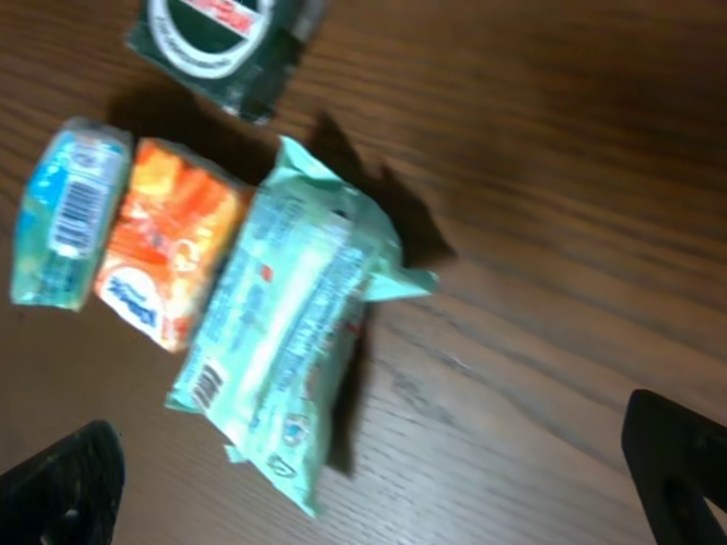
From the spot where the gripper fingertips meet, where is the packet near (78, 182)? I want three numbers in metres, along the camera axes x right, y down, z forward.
(-0.109, -0.069, 0.096)

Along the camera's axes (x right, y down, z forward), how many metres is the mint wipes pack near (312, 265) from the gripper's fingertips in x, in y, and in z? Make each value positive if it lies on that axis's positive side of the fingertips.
(-0.015, -0.036, 0.071)

